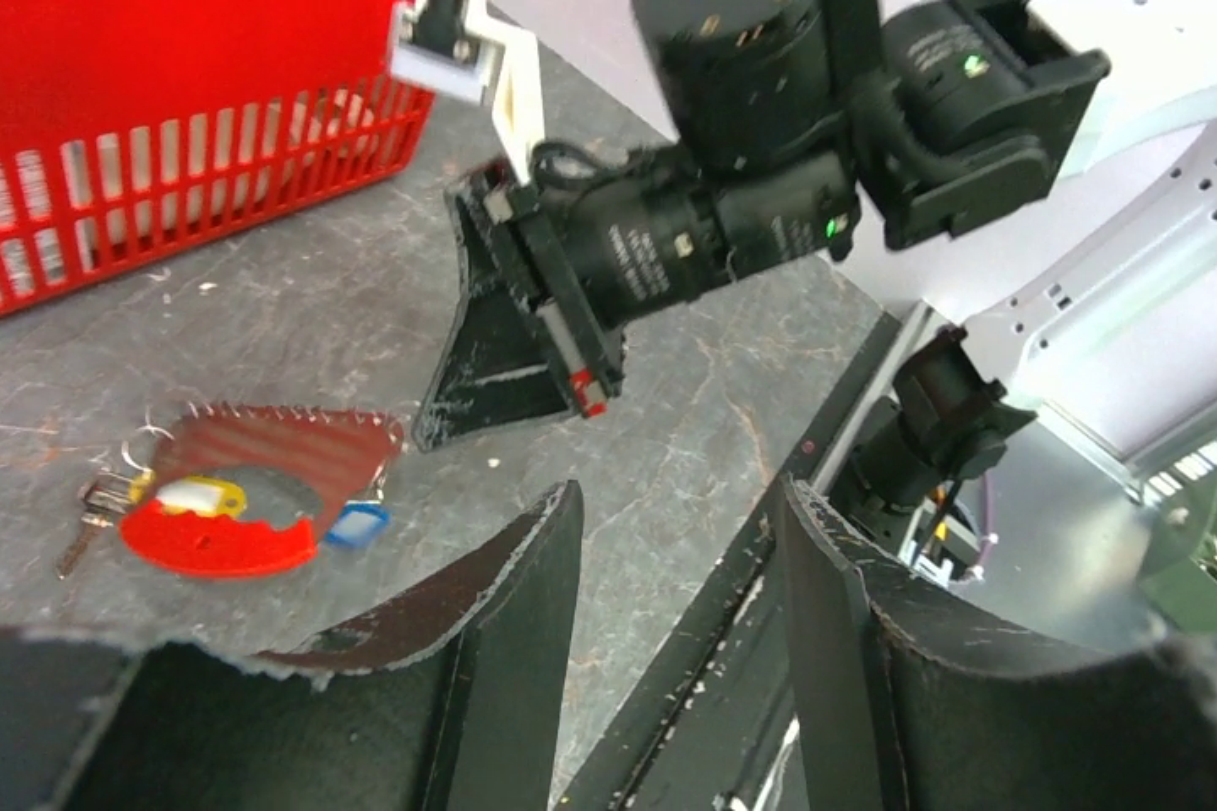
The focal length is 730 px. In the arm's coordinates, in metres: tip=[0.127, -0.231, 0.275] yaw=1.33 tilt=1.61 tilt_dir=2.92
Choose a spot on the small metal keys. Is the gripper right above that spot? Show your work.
Small metal keys: pixel (98, 507)
Going straight down, the gripper lands at: (443, 810)
Gap right in the picture ≈ -0.188 m
Gap up in the picture ≈ 0.110 m
Picture right, in the arm's axes = (cos(yaw), sin(yaw)) = (cos(1.33), sin(1.33)) = (0.238, 0.971)
Picture up, in the arm's axes = (-sin(yaw), cos(yaw)) = (-0.971, 0.238)
Move = gap right * picture right + gap up * picture up = -0.188 * (0.238, 0.971) + 0.110 * (-0.971, 0.238) = (-0.152, -0.156) m
Target = tip + move = (0.127, -0.231) + (-0.152, -0.156) = (-0.025, -0.387) m
Length of the move = sqrt((-0.152)^2 + (-0.156)^2) = 0.218 m
Lined up (within 0.02 m)? 0.218 >= 0.02, so no
